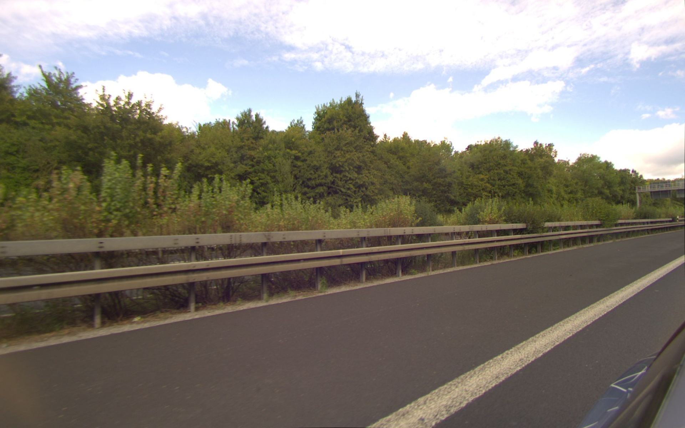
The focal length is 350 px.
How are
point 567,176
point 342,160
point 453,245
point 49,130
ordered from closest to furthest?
point 453,245 < point 49,130 < point 342,160 < point 567,176

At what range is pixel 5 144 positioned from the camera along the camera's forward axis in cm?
2126

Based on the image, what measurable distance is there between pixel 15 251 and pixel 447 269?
909 cm

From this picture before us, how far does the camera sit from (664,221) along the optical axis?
32.2 m

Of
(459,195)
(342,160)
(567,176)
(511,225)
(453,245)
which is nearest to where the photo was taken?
(453,245)

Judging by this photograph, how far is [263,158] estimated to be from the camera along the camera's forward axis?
31120mm

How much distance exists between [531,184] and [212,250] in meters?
62.3

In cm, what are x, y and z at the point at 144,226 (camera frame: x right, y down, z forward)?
(-310, 26, 568)

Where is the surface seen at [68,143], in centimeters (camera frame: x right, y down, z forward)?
(-1605, -381, 2108)

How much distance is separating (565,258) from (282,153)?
2500 cm

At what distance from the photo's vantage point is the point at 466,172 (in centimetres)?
5105

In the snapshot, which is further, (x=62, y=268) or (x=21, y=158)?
(x=21, y=158)

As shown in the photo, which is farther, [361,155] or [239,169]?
[361,155]

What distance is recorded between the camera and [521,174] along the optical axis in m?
61.4

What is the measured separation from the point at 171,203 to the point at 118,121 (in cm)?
2144

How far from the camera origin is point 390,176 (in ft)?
149

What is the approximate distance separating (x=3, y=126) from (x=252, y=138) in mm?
17959

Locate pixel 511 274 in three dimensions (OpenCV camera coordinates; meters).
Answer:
(4.20, 1.50, 8.58)

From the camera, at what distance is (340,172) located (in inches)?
1491

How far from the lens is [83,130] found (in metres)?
22.8

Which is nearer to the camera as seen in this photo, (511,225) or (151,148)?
(511,225)

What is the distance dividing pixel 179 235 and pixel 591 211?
2307 centimetres

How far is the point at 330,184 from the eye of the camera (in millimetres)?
36723
